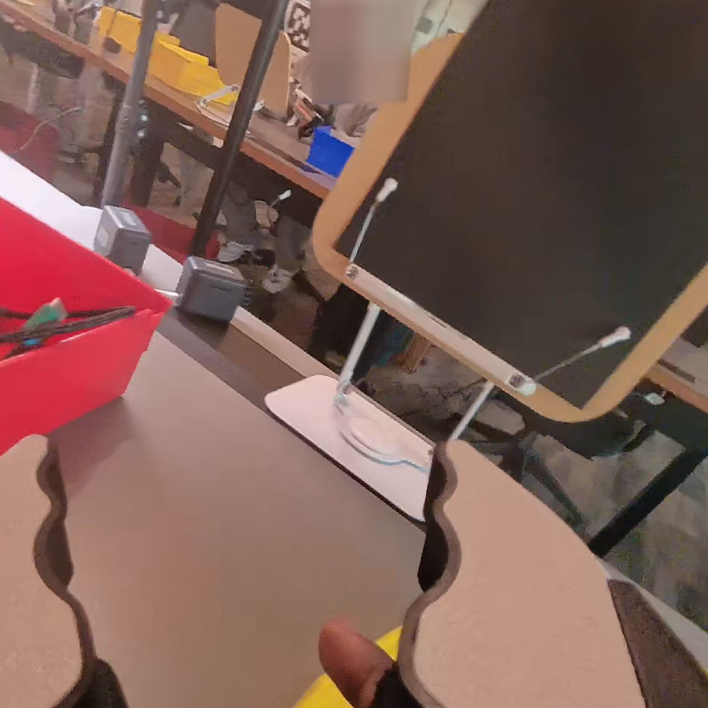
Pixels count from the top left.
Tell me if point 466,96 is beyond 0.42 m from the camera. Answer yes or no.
Yes
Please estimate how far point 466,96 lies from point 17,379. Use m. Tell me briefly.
Around 0.477 m, point to point.
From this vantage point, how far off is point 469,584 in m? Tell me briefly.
Estimated at 0.086 m.
